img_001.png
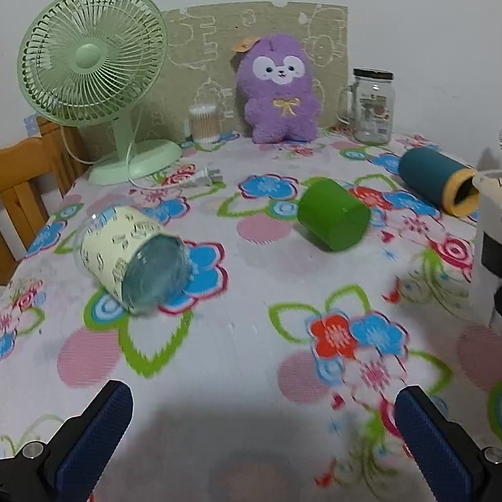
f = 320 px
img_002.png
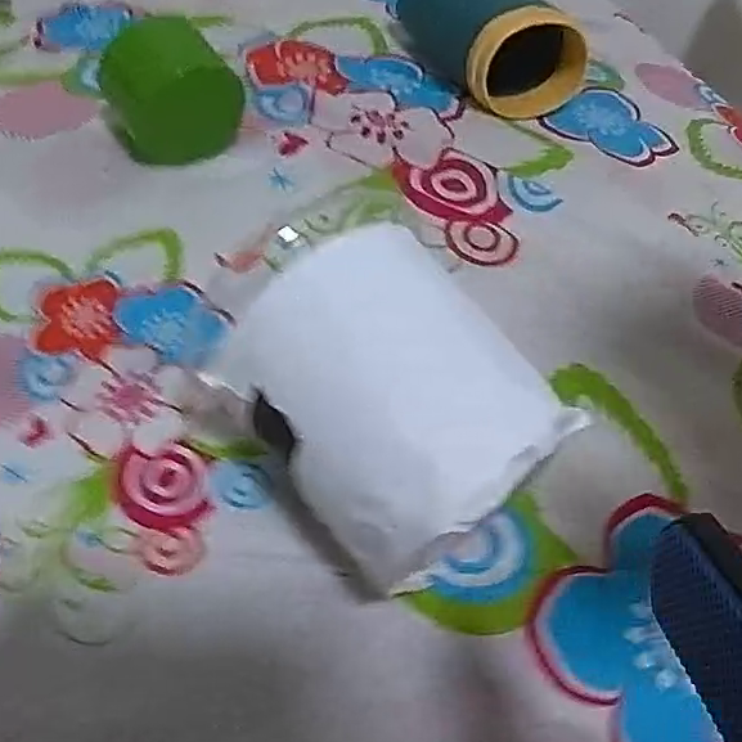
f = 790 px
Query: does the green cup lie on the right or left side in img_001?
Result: Right.
